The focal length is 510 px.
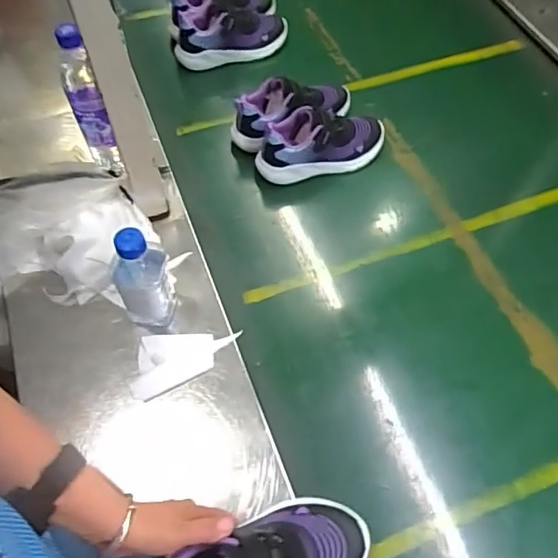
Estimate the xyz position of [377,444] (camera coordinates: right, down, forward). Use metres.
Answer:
(0.118, 0.198, 0.610)

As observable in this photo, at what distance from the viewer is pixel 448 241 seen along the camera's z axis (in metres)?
0.747

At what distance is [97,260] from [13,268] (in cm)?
12.4

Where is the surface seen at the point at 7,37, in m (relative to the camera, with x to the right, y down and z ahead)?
(-0.490, -0.436, 0.922)

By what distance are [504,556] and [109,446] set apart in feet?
1.510

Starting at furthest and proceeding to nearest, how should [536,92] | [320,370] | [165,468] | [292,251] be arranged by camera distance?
[536,92]
[292,251]
[320,370]
[165,468]

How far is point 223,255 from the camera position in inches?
29.37

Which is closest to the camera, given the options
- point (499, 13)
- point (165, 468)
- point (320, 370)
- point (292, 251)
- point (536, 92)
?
point (165, 468)

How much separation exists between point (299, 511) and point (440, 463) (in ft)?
0.630

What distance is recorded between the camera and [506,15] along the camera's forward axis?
1.020m

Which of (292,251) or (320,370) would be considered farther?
(292,251)

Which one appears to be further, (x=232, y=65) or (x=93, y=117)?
(x=232, y=65)

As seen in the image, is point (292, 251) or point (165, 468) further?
point (292, 251)

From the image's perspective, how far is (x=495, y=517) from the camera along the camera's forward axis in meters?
0.578

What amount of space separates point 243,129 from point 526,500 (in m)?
0.638

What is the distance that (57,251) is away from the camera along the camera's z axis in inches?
26.36

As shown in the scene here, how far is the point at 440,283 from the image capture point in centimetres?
72.3

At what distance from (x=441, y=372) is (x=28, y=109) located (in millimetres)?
749

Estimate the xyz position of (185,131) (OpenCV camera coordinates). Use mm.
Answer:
(-155, -245, 850)

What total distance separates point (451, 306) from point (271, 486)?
340mm

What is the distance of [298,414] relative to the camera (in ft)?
2.027

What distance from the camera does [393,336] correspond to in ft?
2.248

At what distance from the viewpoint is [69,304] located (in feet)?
2.182
